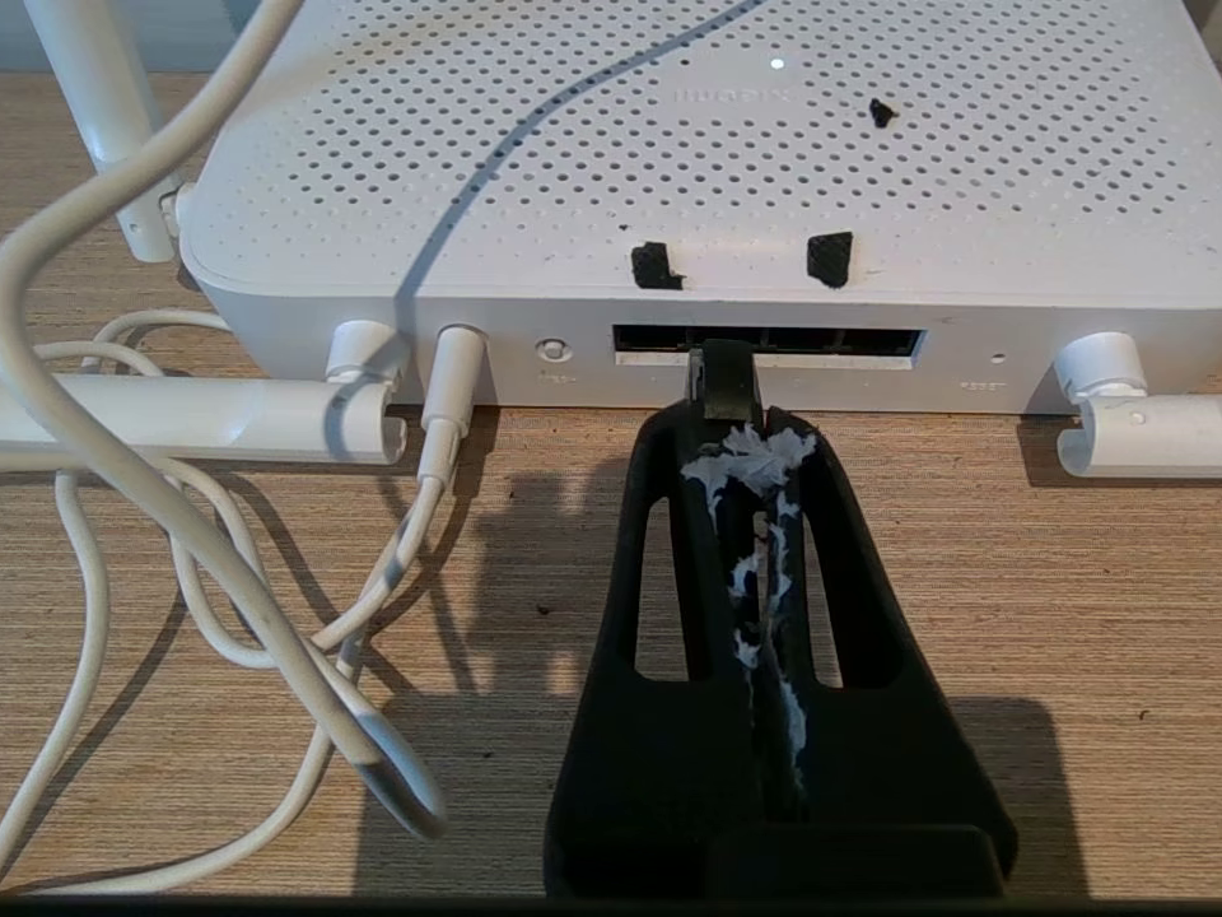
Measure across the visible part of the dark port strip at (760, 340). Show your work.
Physical size ~ 5.6 cm
Endpoints: (614, 338), (920, 344)
Size in the image = sqrt((920 - 614)**2 + (344 - 338)**2) = 306 px
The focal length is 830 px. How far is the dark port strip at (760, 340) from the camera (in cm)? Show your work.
Depth = focal length * physical size / size in the image = 830 * 5.6 / 306 = 15.2 cm
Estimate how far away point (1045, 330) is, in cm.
14.3
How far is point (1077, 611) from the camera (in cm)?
14.6
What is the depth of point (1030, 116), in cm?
15.7
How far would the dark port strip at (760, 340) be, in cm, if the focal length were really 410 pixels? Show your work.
Depth = focal length * physical size / size in the image = 410 * 5.6 / 306 = 7.5 cm
